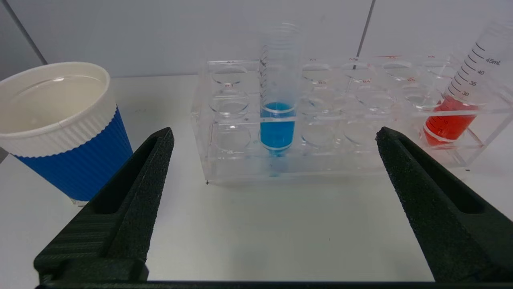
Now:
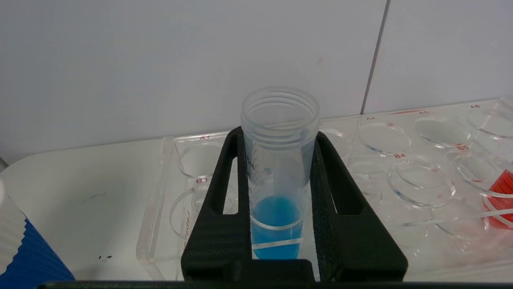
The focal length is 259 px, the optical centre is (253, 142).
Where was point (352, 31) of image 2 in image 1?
out of view
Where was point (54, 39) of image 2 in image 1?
out of view
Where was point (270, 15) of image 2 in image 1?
out of view
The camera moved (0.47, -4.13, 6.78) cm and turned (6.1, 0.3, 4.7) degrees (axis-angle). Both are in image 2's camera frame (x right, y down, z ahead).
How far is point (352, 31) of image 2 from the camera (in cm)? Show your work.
In image 1: out of view, so can't triangulate
Depth by eye ≈ 24.0 cm
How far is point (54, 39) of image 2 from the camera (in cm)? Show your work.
In image 1: out of view, so can't triangulate
Depth by eye ≈ 21.7 cm
